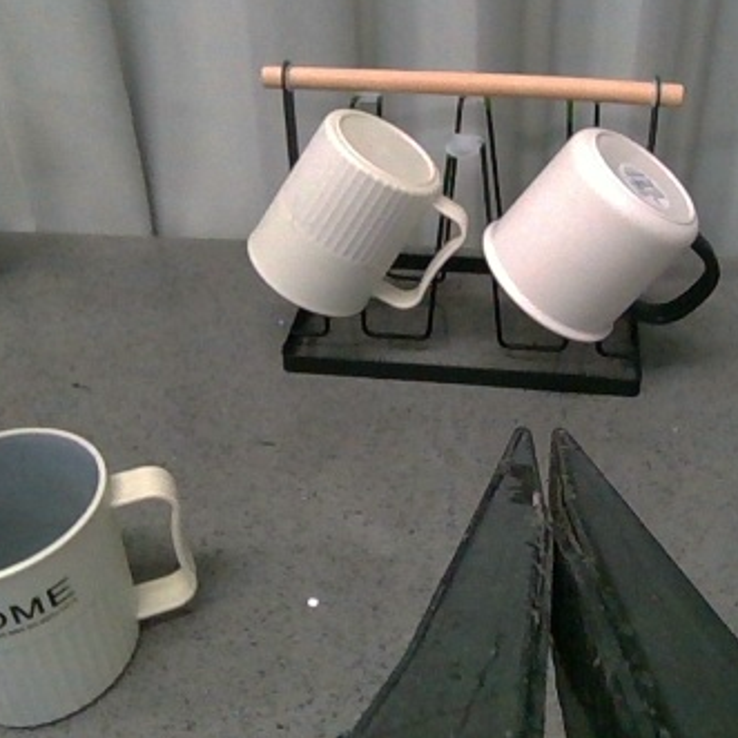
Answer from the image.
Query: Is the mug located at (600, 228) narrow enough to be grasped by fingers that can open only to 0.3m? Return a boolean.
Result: True
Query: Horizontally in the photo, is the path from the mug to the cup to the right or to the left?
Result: Left.
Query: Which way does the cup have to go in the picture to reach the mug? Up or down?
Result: Up.
